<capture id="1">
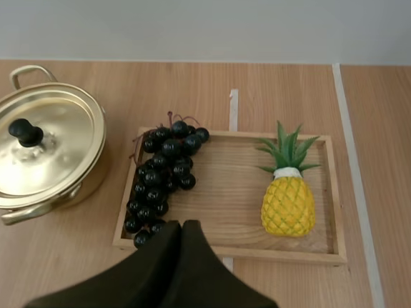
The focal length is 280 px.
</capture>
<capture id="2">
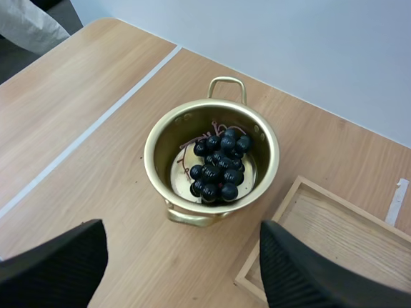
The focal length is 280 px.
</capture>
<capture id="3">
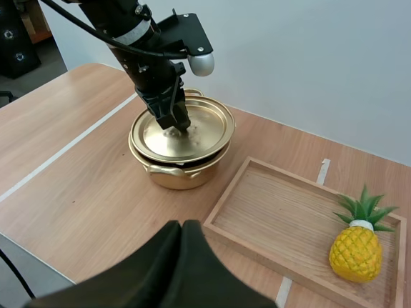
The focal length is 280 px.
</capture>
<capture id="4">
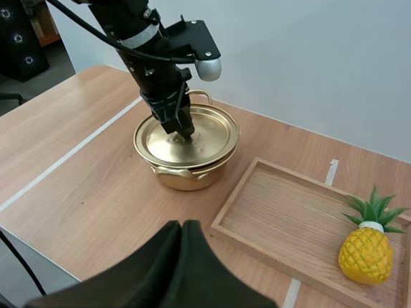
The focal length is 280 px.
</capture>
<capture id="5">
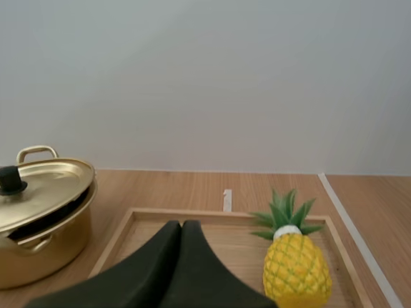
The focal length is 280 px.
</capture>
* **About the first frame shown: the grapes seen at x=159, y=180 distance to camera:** 0.315 m
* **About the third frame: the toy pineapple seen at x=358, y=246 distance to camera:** 0.323 m
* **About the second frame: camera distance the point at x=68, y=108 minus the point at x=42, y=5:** -1.356 m
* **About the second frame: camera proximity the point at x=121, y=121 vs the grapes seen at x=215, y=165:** the grapes seen at x=215, y=165
